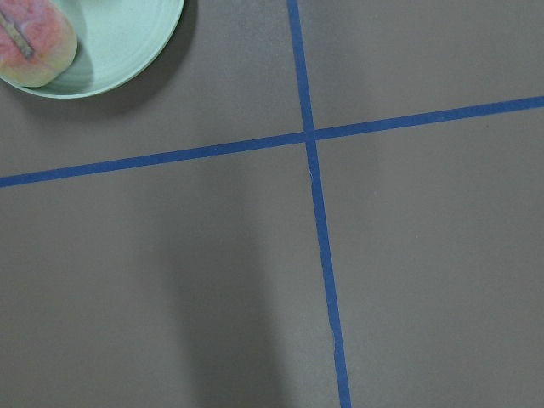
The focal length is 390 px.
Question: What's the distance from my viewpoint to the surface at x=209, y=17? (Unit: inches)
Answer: Along the camera's viewing axis, the surface at x=209, y=17 is 15.3 inches out.

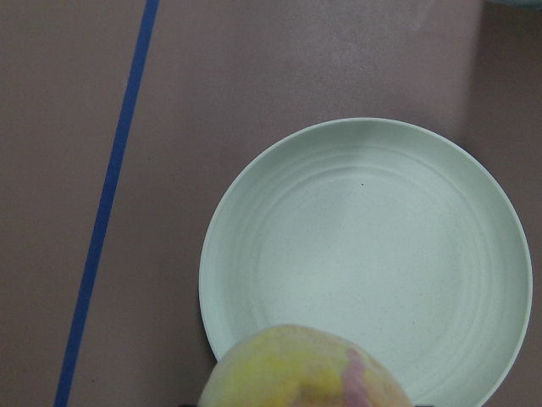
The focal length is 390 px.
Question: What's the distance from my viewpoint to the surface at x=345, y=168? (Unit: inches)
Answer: Along the camera's viewing axis, the surface at x=345, y=168 is 11.4 inches out.

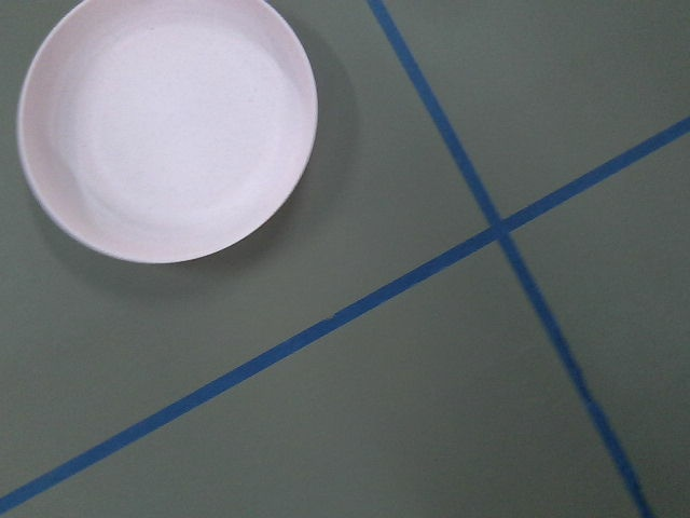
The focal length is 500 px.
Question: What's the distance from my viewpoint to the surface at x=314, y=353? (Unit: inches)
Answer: Along the camera's viewing axis, the surface at x=314, y=353 is 13.7 inches out.

